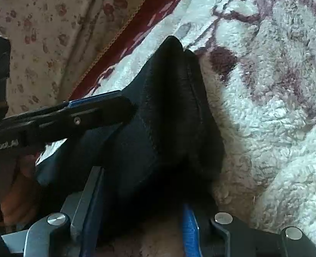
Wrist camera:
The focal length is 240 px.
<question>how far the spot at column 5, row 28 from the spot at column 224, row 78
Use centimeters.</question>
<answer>Approximately 57.2 centimeters.</answer>
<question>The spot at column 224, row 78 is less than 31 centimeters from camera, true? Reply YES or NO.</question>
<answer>YES.</answer>
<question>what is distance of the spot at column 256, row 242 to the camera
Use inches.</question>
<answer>Looks like 2.6 inches.</answer>
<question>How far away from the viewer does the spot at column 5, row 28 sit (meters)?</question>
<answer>Looks like 0.460 meters.</answer>
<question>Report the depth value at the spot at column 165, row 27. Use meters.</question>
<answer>I'd say 0.228 meters.</answer>
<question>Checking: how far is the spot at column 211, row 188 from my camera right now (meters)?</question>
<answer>Around 0.107 meters.</answer>
